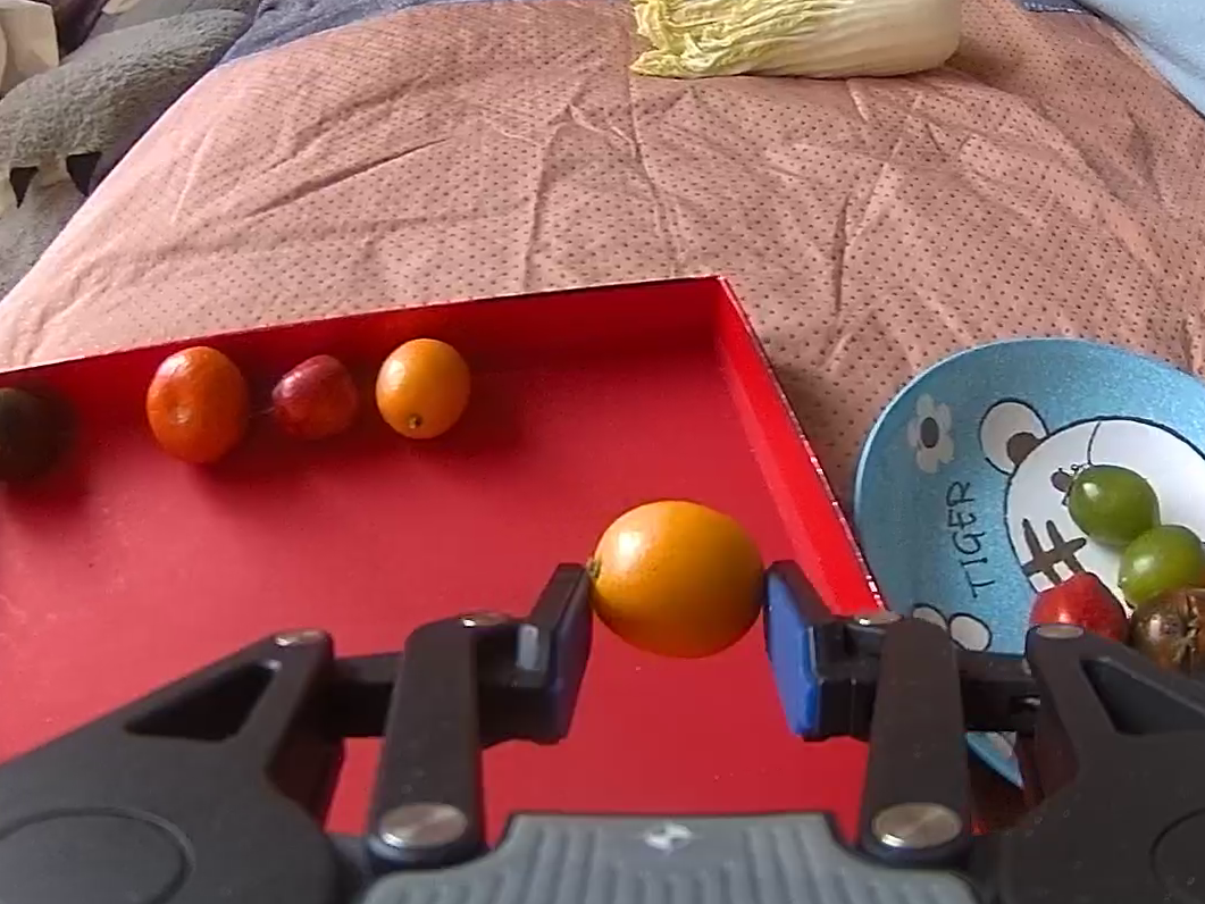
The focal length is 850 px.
The small round orange fruit at pixel (674, 572), compared to the red tray at pixel (6, 613), appears on the right side in the image.
Pushing the small round orange fruit at pixel (674, 572) to the red tray at pixel (6, 613) moves it, in depth from the camera, farther
